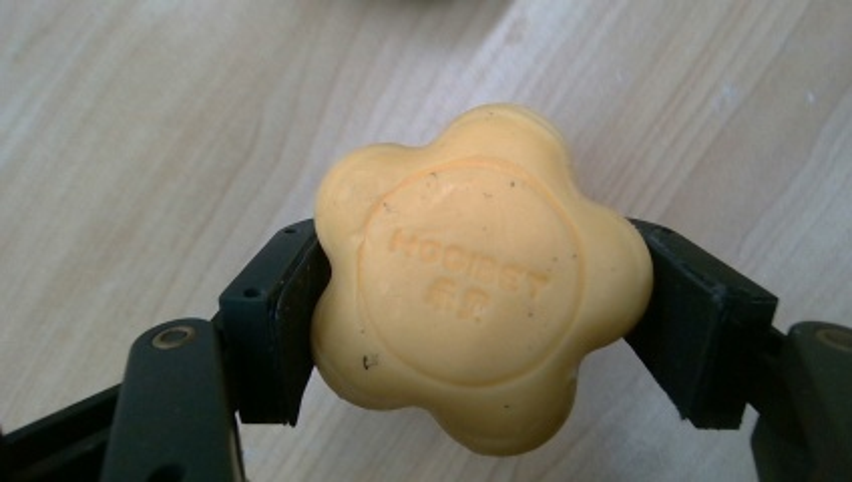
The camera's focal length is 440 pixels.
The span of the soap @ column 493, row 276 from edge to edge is 0.050 m.
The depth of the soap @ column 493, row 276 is 0.063 m.
